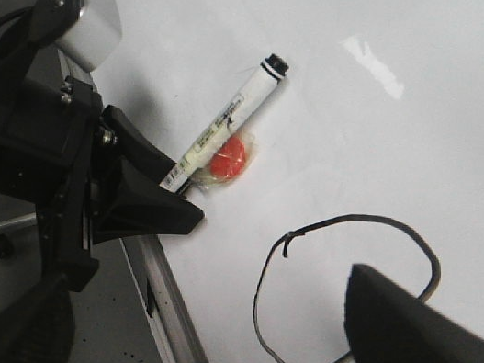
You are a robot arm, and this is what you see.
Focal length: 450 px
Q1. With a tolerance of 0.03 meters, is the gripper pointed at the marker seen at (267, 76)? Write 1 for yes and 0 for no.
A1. 0

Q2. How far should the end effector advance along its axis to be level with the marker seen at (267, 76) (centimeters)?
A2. 15.8 centimeters

